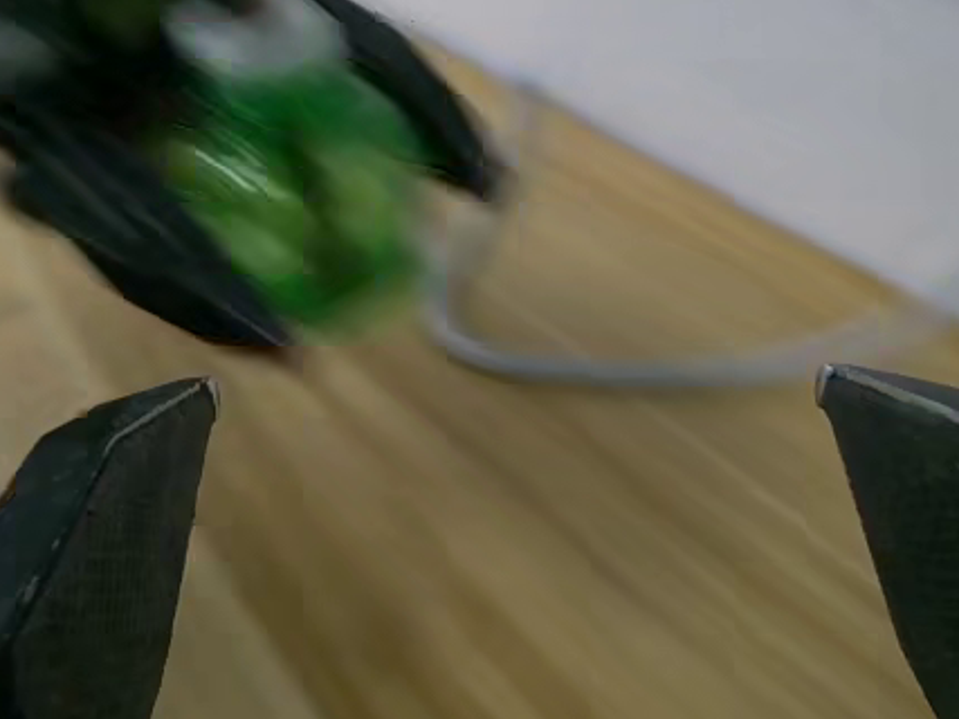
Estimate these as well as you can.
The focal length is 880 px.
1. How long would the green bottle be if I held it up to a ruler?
It's 6.9 centimetres long.
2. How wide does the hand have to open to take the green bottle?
About 4.2 centimetres.
